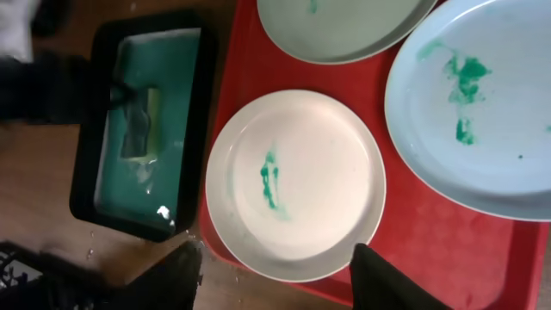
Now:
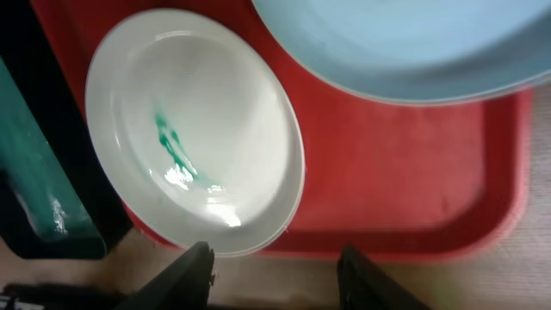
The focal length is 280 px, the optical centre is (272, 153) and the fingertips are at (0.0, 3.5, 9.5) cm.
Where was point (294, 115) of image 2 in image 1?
[382, 196]
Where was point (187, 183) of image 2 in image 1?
[263, 210]
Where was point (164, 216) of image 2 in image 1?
[229, 228]
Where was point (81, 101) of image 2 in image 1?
[218, 123]
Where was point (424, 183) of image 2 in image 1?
[457, 277]
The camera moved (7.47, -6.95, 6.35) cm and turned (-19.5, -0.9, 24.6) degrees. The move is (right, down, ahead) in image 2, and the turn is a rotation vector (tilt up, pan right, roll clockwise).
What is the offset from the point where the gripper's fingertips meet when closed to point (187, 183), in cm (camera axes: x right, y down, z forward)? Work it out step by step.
In image 1: (263, 210)
Lens distortion: small
Corrected for the turn = (263, 210) rotated by (19.5, 0.9, -24.6) degrees = (271, 114)
Disparity in x = 271 - 187 = 84 px
Pixels from centre = 271 - 272 = -1 px
Depth = (focal length * move right - pixels from centre * move ahead) / disparity = (280 * 7.47 - (-1) * 6.35) / 84 = (2091.6 - (-6.35)) / 84 = 2097.95 / 84 = 25.0 cm
Right of the camera = (x - centre x) * depth / focal length = (187 - 272) * 25.0 / 280 = -7.6 cm
Down from the camera = (y - centre y) * depth / focal length = (183 - 153) * 25.0 / 280 = 2.7 cm
From the fingertips = (right, down, depth) - fingertips = (-7.6, 2.7, 25.0) - (0.0, 3.5, 9.5) = (-7.6, -0.8, 15.5) cm
Is that point where the fingertips would close? no
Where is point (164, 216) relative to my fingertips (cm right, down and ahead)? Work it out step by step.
In image 1: (229, 228)
Lens distortion: small
Corrected for the turn = (229, 228) rotated by (19.5, 0.9, -24.6) degrees = (249, 143)
Disparity in x = 249 - 164 = 85 px
Pixels from centre = 249 - 272 = -23 px
Depth = (focal length * move right - pixels from centre * move ahead) / disparity = (280 * 7.47 - (-23) * 6.35) / 85 = (2091.6 - (-146.05)) / 85 = 2237.65 / 85 = 26.3 cm
Right of the camera = (x - centre x) * depth / focal length = (164 - 272) * 26.3 / 280 = -10.1 cm
Down from the camera = (y - centre y) * depth / focal length = (216 - 153) * 26.3 / 280 = 5.9 cm
From the fingertips = (right, down, depth) - fingertips = (-10.1, 5.9, 26.3) - (0.0, 3.5, 9.5) = (-10.1, 2.4, 16.8) cm
Is that point where the fingertips would close? no
